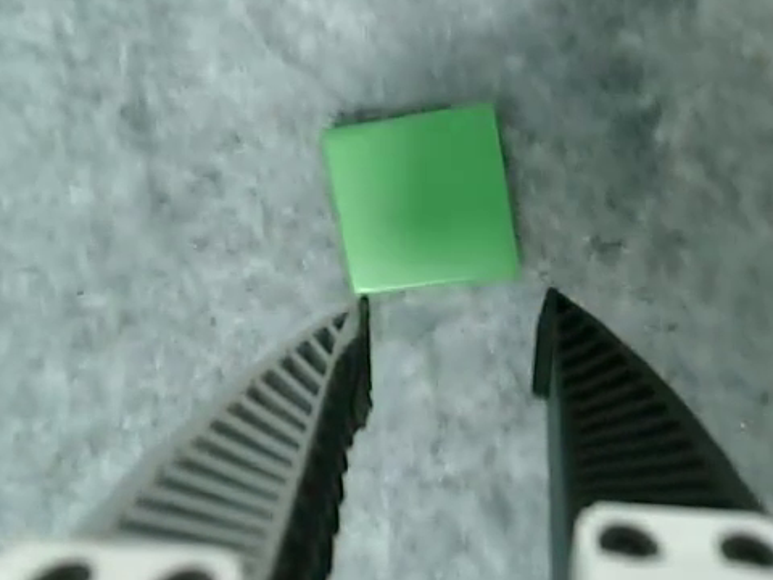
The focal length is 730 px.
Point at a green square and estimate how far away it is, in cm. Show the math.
Location: (424, 195)
Opposite edges: (335, 213), (509, 189)
Apparent size = √((509 - 335)² + (213 - 189)²) = 176 px
Actual size ≈ 3.5 cm
Distance from the camera = focal length · actual size / apparent size = 730 · 3.5 / 176 = 14.5 cm
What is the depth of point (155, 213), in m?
0.158
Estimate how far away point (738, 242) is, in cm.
15.1
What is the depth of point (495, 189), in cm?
14.2
